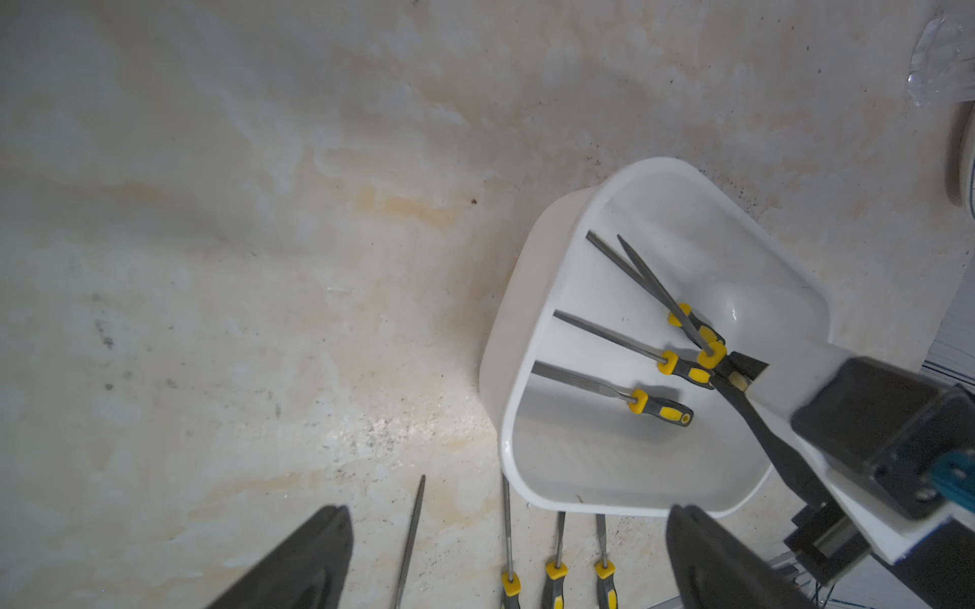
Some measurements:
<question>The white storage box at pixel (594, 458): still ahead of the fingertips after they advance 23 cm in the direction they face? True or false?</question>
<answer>false</answer>
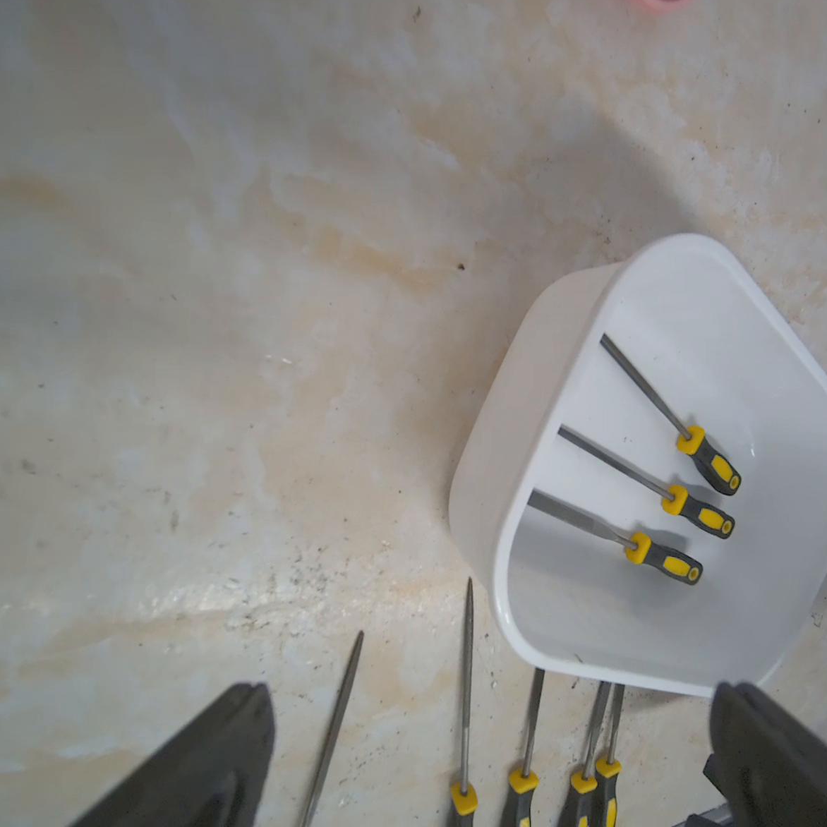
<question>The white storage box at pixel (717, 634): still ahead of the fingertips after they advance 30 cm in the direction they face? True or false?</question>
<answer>false</answer>
